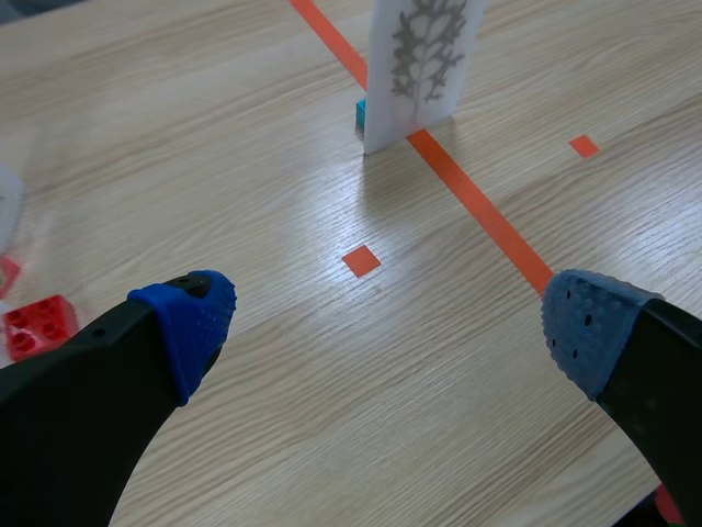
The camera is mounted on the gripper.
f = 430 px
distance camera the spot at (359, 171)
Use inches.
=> 13 inches.
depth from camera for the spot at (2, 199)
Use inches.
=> Close to 12 inches.
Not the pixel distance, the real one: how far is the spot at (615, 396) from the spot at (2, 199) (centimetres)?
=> About 40 centimetres apart.
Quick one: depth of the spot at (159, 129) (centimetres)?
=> The depth is 36 centimetres.
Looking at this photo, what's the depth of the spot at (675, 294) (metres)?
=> 0.30 metres or so.
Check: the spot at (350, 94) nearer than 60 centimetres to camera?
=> Yes
